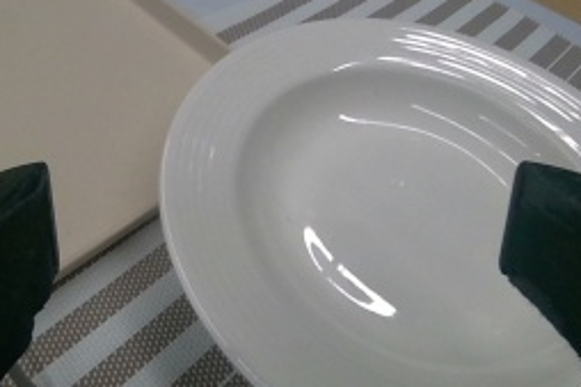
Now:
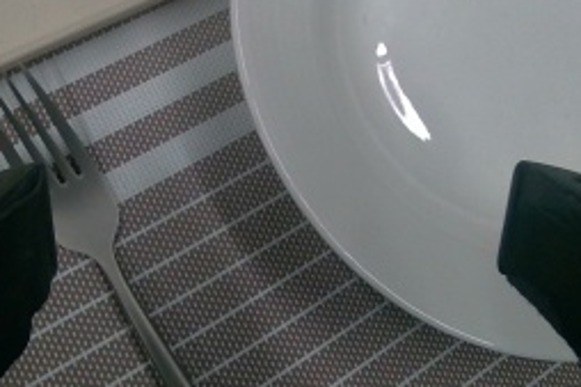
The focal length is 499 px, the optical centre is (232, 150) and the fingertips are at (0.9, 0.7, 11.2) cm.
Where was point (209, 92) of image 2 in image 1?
[164, 319]
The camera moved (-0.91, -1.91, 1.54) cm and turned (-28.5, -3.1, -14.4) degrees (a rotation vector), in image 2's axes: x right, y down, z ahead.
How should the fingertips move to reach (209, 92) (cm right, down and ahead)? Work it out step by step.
In image 1: (164, 319)
Lens distortion: small
Corrected for the turn = (164, 319) rotated by (28.5, 3.1, 14.4) degrees = (186, 48)
Shift in y = 48 - 92 = -44 px
Pixels from centre = 48 - 150 = -102 px
Depth = (focal length × move down - pixels from centre × move ahead) / shift = (499 × (-1.91) - (-102) × 1.54) / (-44) = (-953.09 - (-157.08)) / (-44) = -796.01 / (-44) = 18.1 cm
Right of the camera = (x - centre x) × depth / focal length = (209 - 232) × 18.1 / 499 = -0.8 cm
Down from the camera = (y - centre y) × depth / focal length = (92 - 150) × 18.1 / 499 = -2.1 cm
Offset = (right, down, depth) - fingertips = (-0.8, -2.1, 18.1) - (0.9, 0.7, 11.2) = (-1.7, -2.8, 6.9) cm
Between the fingers? no
